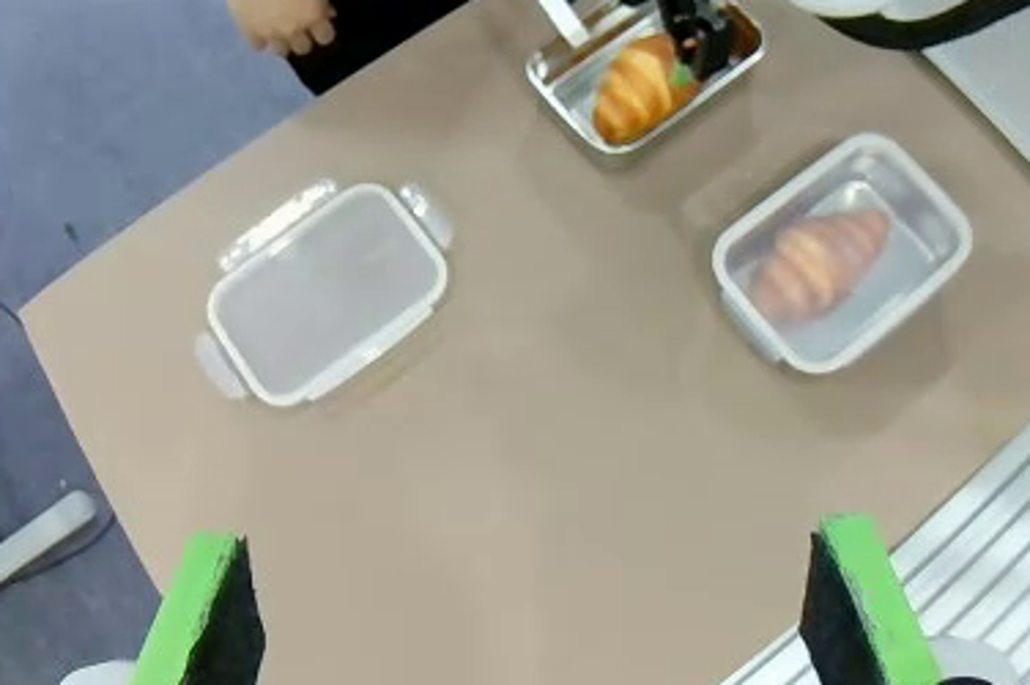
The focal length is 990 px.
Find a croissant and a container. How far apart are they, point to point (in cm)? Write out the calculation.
Croissant: pixel (828, 253), depth ≈ 75.1 cm
Container: pixel (867, 171), depth ≈ 78.2 cm
Offset across the image ≈ 8.1 cm
Depth offset = 78.2 - 75.1 = 3.1 cm
Distance = √(offset across the image² + depth offset²) = √(8.1² + 3.1²) = 8.7 cm
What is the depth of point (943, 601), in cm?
80.8
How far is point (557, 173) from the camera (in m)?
0.830
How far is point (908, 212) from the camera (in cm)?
77.8
